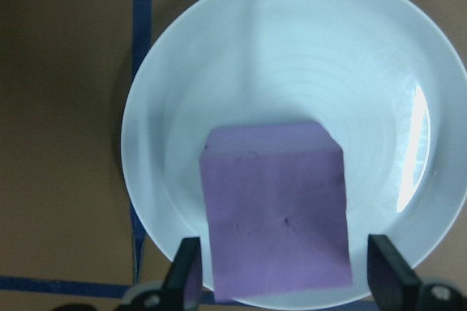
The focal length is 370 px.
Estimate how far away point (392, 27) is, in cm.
20.2
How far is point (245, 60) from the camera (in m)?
0.210
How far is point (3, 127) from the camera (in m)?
0.217
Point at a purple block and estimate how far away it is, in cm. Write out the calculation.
Location: (272, 177)
Opposite edges: (207, 215), (345, 200)
Apparent size = sqrt((345 - 207)^2 + (215 - 200)^2) = 139 px
Real size ≈ 6.0 cm
Depth = focal length * real size / apparent size = 370 * 6.0 / 139 = 16.0 cm
